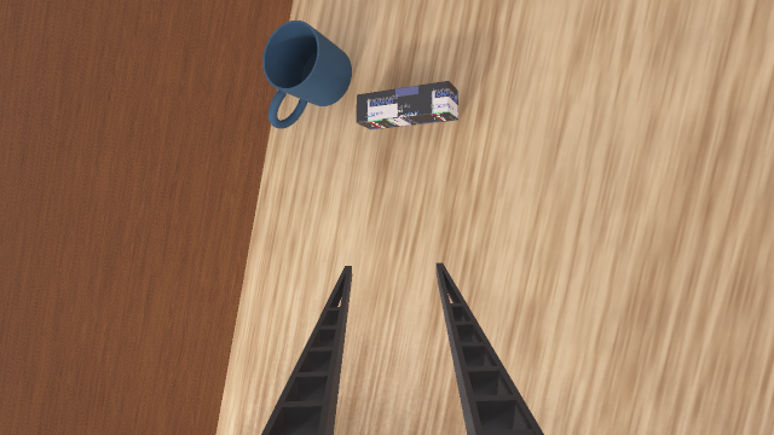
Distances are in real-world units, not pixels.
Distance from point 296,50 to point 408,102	163mm
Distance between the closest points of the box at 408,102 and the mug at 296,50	36mm
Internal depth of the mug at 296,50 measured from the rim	63mm
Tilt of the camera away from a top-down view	26°
